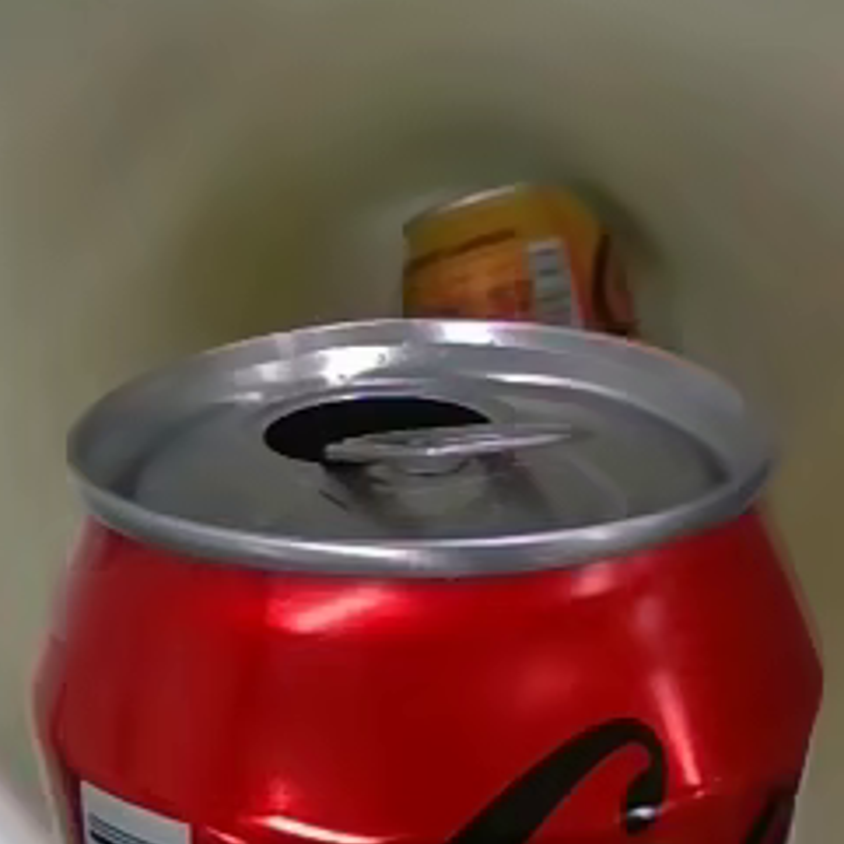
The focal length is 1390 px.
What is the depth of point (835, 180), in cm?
28.5
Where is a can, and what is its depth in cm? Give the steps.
Location: (527, 246)
Endpoints: (409, 244), (622, 262)
Apparent size = √((622 - 409)² + (262 - 244)²) = 214 px
Real size ≈ 5.9 cm
Depth = focal length × real size / apparent size = 1390 × 5.9 / 214 = 38.3 cm
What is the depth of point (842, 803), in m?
0.23
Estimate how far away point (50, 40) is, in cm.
23.3
